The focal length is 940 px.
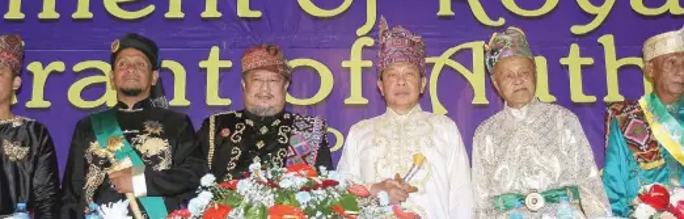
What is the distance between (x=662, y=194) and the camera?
323 cm

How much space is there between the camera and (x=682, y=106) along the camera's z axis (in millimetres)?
4409

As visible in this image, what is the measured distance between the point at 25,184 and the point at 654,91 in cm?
297

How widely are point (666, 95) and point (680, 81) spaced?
0.09 m

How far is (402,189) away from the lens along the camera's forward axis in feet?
12.2

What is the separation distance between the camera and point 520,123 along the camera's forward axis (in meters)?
4.23

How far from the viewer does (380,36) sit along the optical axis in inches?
176

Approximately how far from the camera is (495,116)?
172 inches

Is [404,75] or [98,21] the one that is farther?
[98,21]

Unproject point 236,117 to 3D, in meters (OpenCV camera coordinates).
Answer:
(-0.51, 0.04, 4.54)

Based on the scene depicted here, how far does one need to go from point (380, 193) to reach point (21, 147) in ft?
6.13

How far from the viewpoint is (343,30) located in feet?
17.5

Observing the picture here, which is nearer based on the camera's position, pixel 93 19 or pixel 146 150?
pixel 146 150

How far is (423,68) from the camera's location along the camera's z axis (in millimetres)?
4439

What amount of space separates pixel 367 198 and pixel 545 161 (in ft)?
3.38

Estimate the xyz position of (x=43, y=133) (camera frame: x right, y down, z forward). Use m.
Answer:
(-1.41, 0.11, 4.41)

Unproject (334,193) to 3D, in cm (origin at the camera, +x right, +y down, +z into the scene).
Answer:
(-3, 30, 331)

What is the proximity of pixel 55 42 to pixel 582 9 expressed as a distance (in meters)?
3.00

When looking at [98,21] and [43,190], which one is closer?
[43,190]

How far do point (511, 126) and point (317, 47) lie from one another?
144cm

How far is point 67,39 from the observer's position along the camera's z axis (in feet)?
17.3
